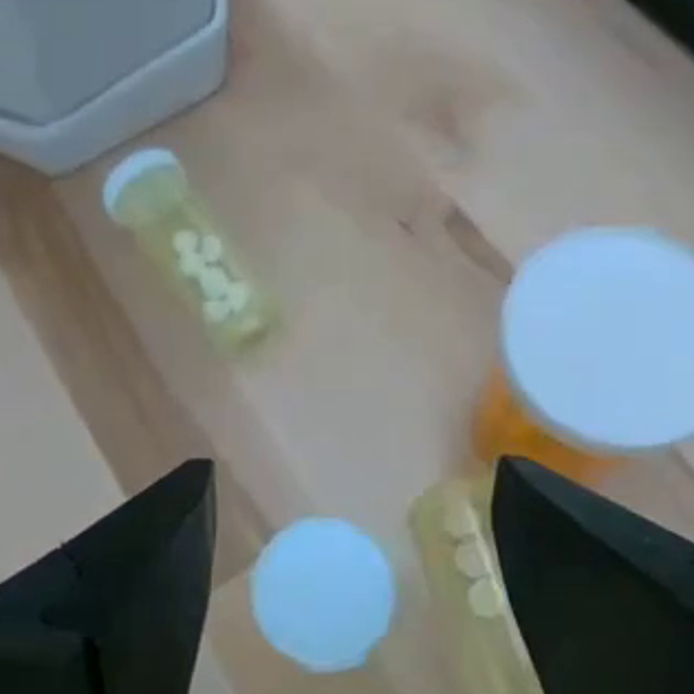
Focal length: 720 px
The range from the camera to the small pale-capped bottle at (324, 595) is 13 cm.
A grasp on the small pale-capped bottle at (324, 595) requires a jaw opening of about 3 cm.
Comparing the orange bottle at (617, 351) with the yellow vial, the nearer to the camera is the orange bottle.
